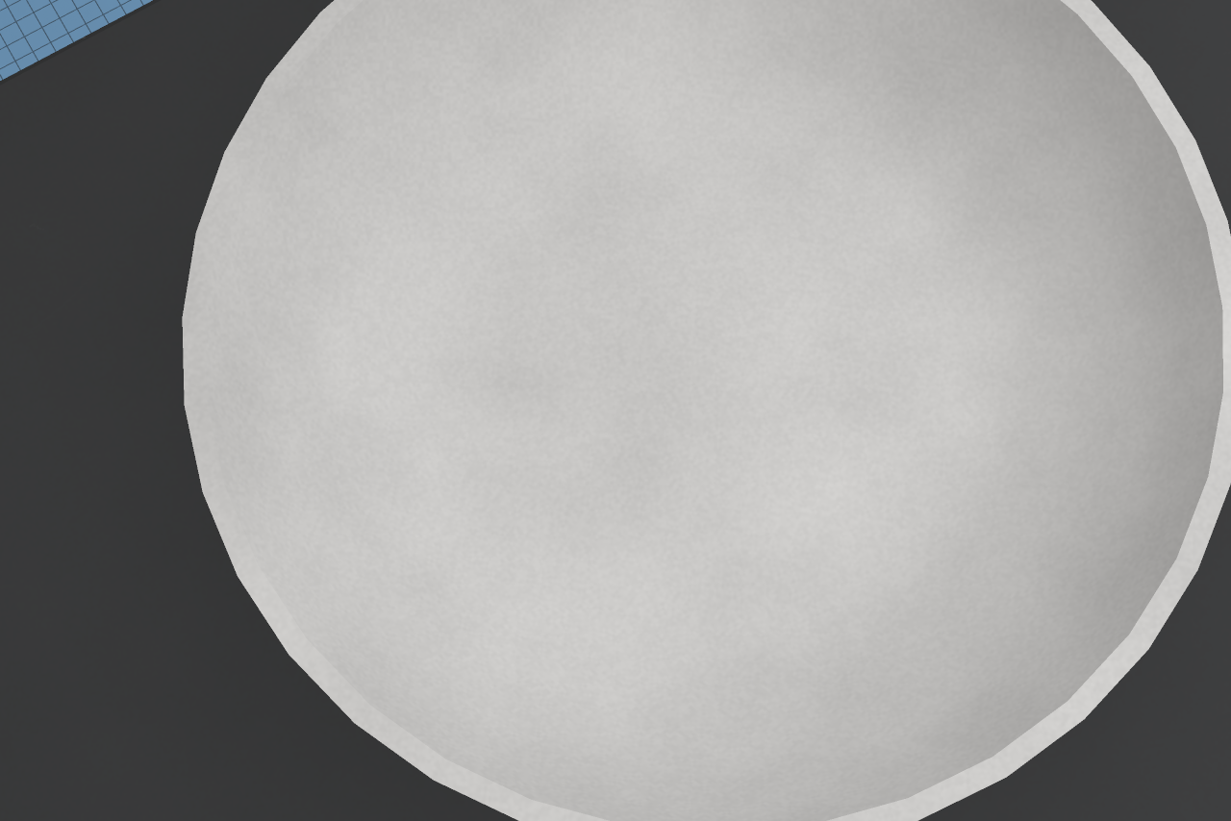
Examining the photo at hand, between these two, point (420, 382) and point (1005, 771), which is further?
point (420, 382)

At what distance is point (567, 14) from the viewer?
0.914 ft

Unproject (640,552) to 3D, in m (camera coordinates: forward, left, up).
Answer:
(0.264, -0.004, -0.020)

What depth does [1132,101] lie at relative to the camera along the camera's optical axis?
25.9 cm

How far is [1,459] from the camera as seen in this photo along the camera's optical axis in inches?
10.81

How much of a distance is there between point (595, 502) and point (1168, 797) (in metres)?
0.09

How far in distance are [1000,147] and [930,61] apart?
0.055 ft

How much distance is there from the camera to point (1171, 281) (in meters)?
0.26

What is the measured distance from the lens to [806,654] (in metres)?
0.26

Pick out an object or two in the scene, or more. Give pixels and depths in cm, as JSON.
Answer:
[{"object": "bowl", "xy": [713, 390], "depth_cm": 27.1}]

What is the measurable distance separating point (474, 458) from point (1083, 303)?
0.09m

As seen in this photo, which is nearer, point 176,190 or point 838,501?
point 838,501

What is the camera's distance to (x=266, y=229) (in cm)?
26.2

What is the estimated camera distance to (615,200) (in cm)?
28.0

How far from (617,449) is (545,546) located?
0.02 m

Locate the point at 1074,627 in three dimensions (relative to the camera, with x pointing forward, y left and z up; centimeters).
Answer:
(24.4, -6.1, -2.9)

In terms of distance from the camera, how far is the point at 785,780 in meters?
0.24

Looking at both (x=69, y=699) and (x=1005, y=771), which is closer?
(x=1005, y=771)
